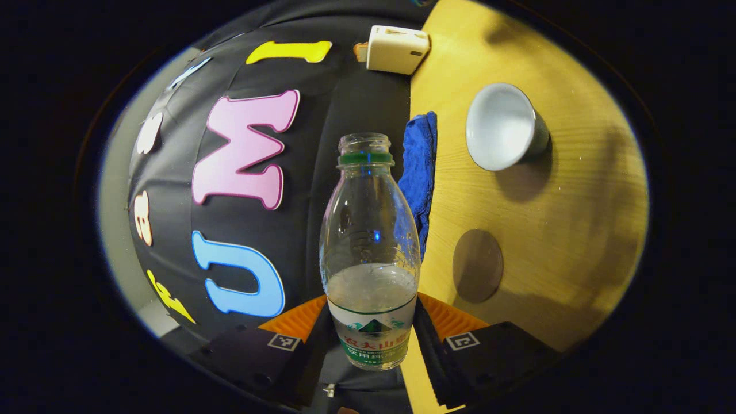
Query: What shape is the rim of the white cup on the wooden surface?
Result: Round, like a circle.
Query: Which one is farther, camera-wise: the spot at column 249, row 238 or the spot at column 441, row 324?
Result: The spot at column 249, row 238
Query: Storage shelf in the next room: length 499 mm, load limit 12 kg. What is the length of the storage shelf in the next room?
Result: The storage shelf is 499 mm long.
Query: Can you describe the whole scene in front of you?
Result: A clear plastic bottle with a green ring at its neck is between the gripper's orange fingers. On one side is a light wooden surface with a white cup and a blue cloth, and on the other is a dark cloth backdrop with large colourful letters. The view is a round fisheye image with black edges.
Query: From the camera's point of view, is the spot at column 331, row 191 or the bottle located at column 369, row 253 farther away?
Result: The spot at column 331, row 191
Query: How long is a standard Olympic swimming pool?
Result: A standard Olympic swimming pool is 50 metres long.
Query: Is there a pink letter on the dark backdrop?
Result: Yes, there is.
